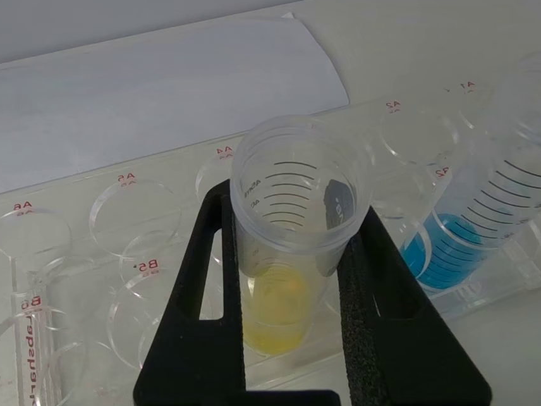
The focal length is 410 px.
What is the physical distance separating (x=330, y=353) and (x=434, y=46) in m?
0.245

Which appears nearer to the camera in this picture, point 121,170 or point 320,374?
point 320,374

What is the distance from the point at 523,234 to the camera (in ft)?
0.751

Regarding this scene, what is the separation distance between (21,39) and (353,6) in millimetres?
251

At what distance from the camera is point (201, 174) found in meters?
0.234

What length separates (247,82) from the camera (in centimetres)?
27.7

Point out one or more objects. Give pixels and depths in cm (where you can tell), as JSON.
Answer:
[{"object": "clear tube rack", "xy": [28, 337]}, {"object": "white paper sheet", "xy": [103, 103], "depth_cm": 25.8}]

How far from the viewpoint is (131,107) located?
258 mm

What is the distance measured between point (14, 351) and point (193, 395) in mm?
161

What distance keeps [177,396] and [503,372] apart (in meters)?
0.180

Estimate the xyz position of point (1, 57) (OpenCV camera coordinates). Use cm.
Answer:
(-19.0, -10.3, 27.8)

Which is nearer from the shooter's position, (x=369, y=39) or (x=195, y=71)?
(x=195, y=71)

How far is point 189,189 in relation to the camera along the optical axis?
22.9 cm

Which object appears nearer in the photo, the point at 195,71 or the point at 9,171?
the point at 9,171

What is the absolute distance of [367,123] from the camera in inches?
10.52

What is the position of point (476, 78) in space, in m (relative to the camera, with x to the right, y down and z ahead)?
(0.147, -0.088, 0.297)

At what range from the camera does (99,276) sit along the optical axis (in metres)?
0.200

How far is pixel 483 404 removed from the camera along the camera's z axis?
63mm
